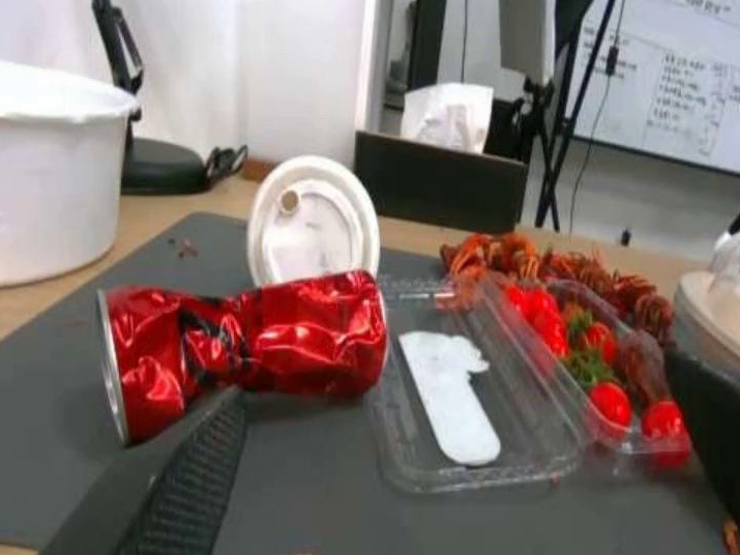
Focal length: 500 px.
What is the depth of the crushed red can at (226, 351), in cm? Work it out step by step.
Physical span ≈ 12.8 cm
Opposite edges: (104, 369), (385, 328)
Span in pixels = sqrt((385 - 104)^2 + (369 - 328)^2) = 284 px
Depth = focal length * physical span / span in pixels = 500 * 12.8 / 284 = 22.5 cm
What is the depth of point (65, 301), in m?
0.328
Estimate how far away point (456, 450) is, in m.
0.259
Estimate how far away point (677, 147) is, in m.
2.459
